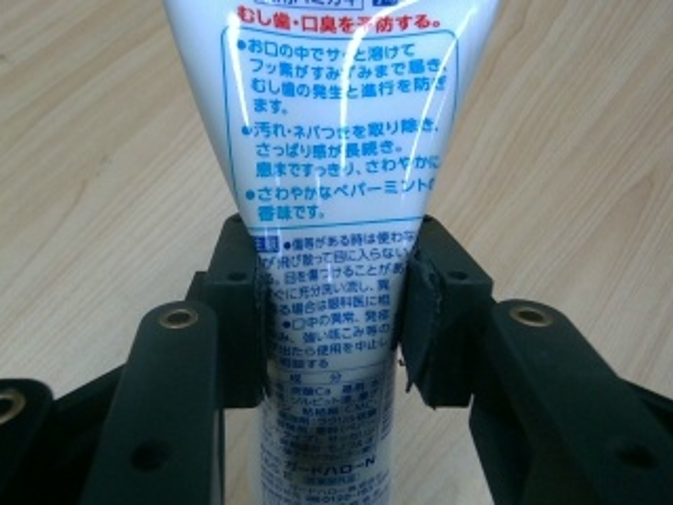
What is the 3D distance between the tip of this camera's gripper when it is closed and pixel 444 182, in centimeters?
15.2

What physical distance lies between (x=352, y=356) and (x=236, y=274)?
0.099ft

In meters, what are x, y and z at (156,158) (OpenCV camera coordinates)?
(-0.099, -0.052, 0.243)

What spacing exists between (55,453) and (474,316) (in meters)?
0.068

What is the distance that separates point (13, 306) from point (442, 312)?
0.692 feet

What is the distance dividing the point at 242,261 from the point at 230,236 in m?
0.011

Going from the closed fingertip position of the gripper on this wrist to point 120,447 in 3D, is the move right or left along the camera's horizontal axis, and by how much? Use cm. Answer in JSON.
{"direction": "left", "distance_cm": 2.4}

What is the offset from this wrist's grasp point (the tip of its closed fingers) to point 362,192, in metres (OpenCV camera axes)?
(0.005, -0.013, -0.026)

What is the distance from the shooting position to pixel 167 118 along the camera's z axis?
255 mm

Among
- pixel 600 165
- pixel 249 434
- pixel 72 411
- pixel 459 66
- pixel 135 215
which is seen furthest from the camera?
pixel 600 165

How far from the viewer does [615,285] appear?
0.228 m

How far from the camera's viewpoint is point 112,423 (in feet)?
0.171

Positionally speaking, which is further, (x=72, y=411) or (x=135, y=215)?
(x=135, y=215)

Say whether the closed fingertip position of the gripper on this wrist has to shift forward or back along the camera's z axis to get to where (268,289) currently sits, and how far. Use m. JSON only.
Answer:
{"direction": "back", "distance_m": 0.023}

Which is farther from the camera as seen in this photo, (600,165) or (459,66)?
(600,165)

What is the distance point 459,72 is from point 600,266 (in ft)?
0.605

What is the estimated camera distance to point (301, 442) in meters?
0.099

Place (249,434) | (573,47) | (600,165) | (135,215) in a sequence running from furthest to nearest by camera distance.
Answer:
(573,47), (600,165), (135,215), (249,434)

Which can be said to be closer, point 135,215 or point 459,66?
point 459,66

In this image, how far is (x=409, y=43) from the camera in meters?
0.080

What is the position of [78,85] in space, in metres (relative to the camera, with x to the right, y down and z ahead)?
(-0.156, -0.101, 0.262)

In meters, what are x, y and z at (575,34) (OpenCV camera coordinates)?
(0.150, -0.138, 0.302)

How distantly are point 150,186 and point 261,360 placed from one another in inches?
7.15

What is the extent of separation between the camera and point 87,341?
0.199 metres

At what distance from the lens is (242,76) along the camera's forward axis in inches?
3.04

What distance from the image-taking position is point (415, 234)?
0.305 ft

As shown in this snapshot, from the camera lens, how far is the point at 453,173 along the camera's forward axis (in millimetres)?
249
